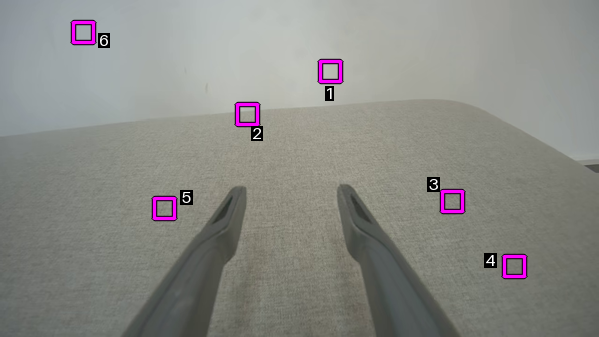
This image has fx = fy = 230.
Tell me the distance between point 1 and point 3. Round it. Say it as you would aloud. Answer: Forty-one centimetres
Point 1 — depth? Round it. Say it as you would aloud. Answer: Forty-eight centimetres
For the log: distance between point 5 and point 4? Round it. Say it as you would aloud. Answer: Twenty-three centimetres
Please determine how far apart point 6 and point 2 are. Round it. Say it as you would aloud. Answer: Thirty-nine centimetres
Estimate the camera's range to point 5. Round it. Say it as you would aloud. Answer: Seventeen centimetres
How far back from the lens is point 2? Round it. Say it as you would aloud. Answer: Thirty-three centimetres
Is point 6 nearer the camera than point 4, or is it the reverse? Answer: Point 4
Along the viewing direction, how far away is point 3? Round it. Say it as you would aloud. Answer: Seventeen centimetres
